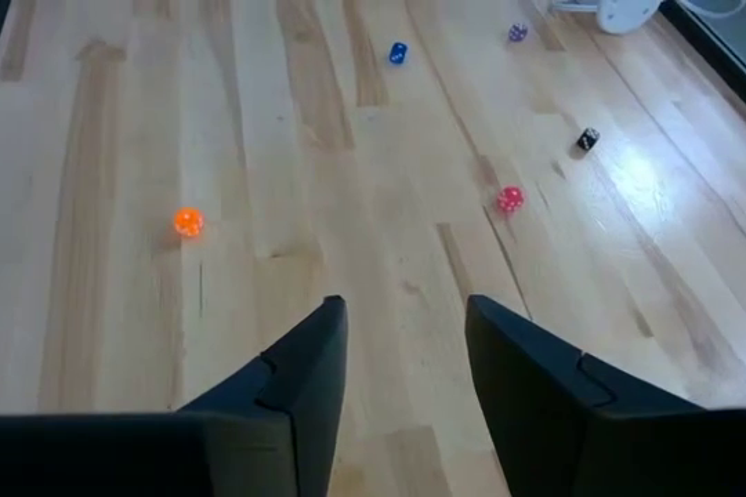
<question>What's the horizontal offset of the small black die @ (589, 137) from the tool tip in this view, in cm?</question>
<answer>Roughly 18.1 cm to the right for the small black die @ (589, 137).</answer>
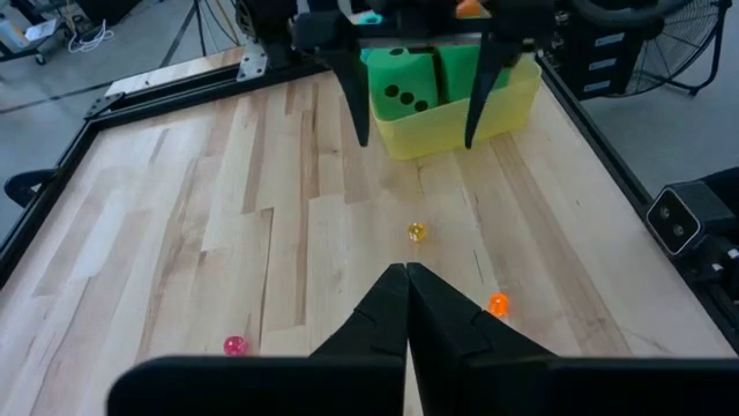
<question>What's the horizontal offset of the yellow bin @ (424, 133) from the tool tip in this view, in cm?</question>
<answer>Roughly 4.6 cm to the right for the yellow bin @ (424, 133).</answer>
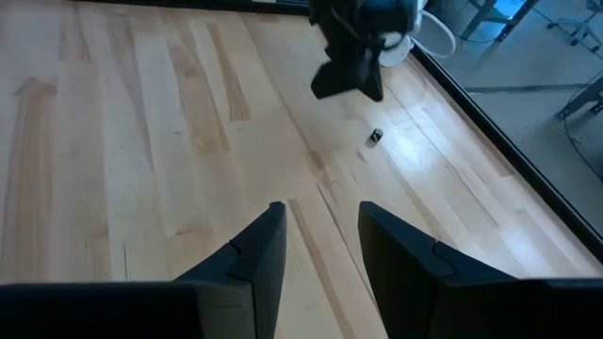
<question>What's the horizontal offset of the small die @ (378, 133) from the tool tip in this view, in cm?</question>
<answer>Roughly 10.3 cm to the right for the small die @ (378, 133).</answer>
